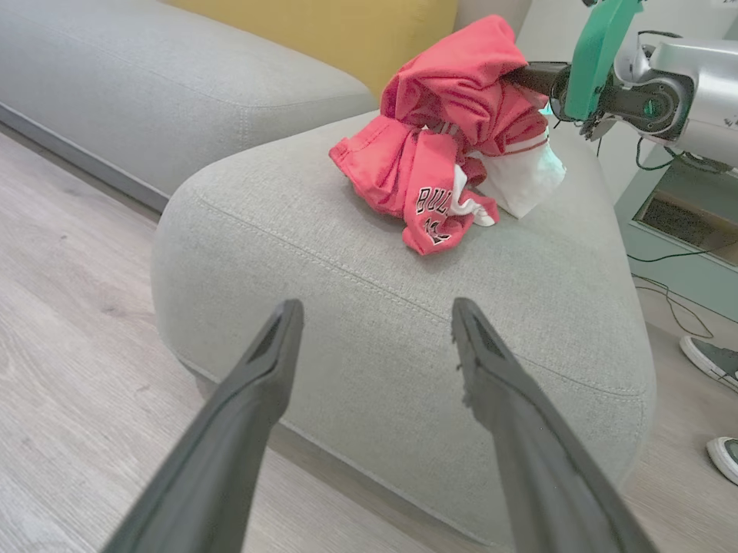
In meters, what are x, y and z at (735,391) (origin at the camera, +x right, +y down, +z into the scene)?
(0.968, 0.307, 0.921)

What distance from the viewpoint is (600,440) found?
12.37 inches

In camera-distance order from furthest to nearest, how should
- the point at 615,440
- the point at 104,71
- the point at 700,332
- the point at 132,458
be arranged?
the point at 700,332, the point at 104,71, the point at 132,458, the point at 615,440

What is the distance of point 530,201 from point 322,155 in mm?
260

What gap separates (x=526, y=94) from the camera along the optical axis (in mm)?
351

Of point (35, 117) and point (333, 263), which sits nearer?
point (333, 263)

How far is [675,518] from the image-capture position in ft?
1.98

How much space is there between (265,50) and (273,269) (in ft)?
2.64

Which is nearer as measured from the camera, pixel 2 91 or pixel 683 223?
pixel 2 91

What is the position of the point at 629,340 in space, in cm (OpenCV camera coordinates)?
(24.9, 6.2, 34.5)

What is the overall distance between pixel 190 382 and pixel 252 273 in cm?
31.8

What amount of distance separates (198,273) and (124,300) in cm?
38.4

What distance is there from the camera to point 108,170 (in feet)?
2.78

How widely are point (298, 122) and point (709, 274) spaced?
4.714 feet

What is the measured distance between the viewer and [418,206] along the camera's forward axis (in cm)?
33.7

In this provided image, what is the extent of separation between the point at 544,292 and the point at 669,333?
1.03 meters

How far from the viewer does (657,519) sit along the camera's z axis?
593 mm

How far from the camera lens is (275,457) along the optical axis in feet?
1.77

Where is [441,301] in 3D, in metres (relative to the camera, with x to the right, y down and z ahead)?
(0.065, 0.022, 0.338)

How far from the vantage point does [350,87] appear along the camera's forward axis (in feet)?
3.07

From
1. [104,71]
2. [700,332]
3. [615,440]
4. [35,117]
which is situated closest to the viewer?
[615,440]

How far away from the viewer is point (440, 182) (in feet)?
1.13
